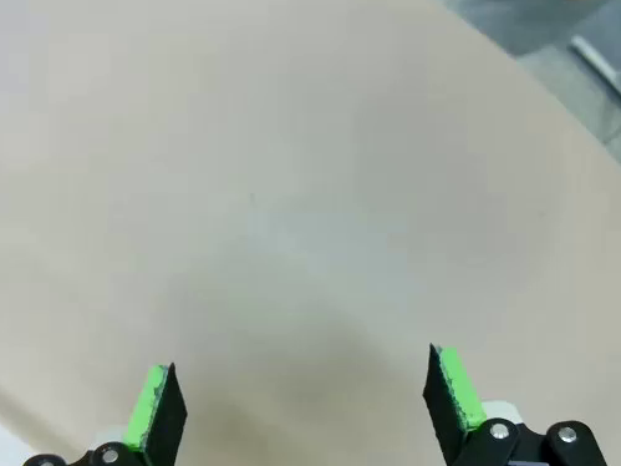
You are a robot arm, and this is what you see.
estimated depth of the point at (372, 85) ... 27 cm.
camera range to the point at (532, 147) ... 28 cm.
sensor-to-point at (371, 155) distance ... 26 cm.
the point at (158, 460)/the point at (111, 42) closer to camera ... The point at (158, 460).
the point at (550, 197) z-depth ... 28 cm.
the point at (4, 451) depth ... 20 cm.
the point at (111, 42)–the point at (4, 451) distance ... 26 cm.
Distance (the point at (550, 197), the point at (372, 85)) ... 14 cm.
